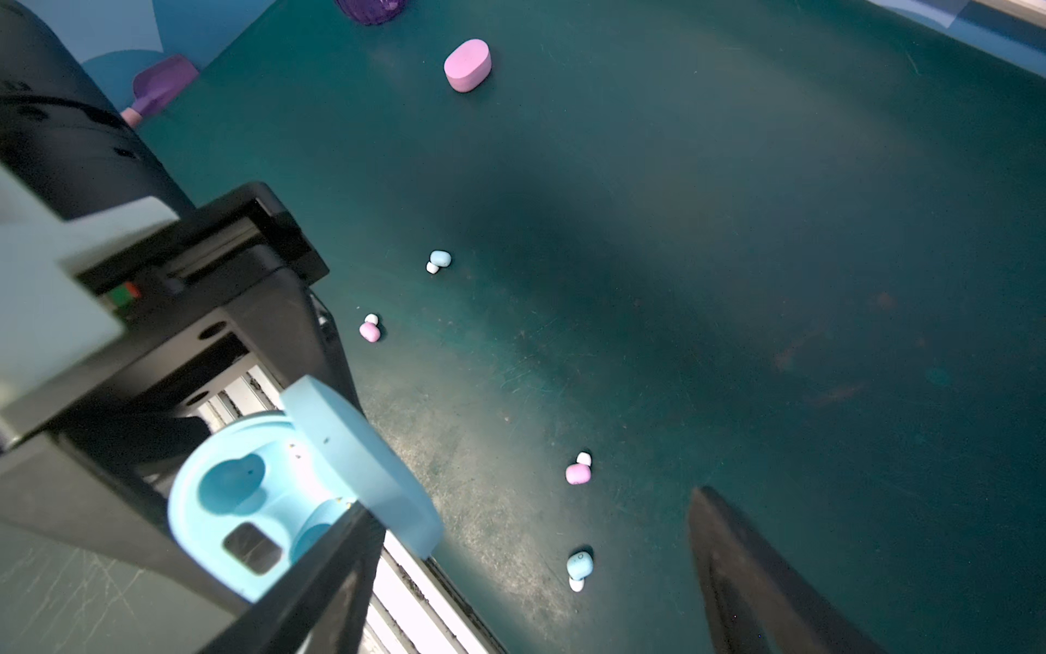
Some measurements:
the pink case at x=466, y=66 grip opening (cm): 6.2
